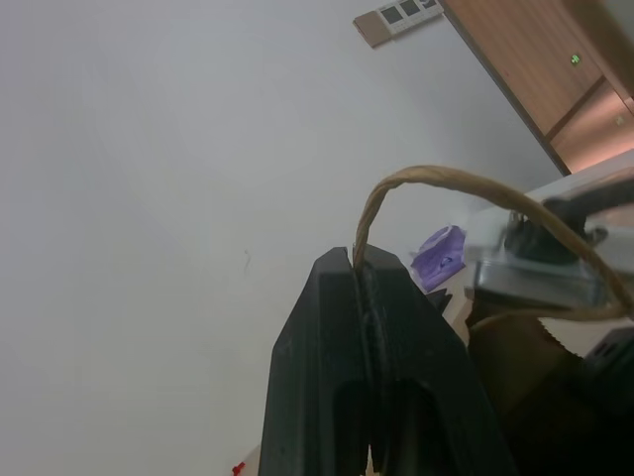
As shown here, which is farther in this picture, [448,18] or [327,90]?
[448,18]

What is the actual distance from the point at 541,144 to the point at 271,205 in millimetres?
924

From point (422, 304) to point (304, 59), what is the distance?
3.056 ft

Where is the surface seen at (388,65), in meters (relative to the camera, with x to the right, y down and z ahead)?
(0.181, -0.445, 1.008)

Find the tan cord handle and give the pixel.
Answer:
[416,178]

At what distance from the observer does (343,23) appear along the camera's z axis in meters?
0.98

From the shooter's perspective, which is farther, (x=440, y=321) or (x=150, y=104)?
(x=150, y=104)

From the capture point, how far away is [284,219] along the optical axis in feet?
2.59

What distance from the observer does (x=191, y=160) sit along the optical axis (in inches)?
30.07

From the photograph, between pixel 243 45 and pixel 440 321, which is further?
pixel 243 45

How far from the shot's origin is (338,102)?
0.90 m

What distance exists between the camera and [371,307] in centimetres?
6.8

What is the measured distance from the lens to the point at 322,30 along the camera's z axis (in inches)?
37.17

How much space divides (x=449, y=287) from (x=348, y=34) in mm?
687

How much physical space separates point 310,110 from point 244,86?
0.15 m

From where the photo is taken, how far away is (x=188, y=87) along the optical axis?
792 millimetres

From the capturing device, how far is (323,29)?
0.95 meters

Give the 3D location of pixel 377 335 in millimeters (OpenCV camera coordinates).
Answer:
(10, 16, 64)
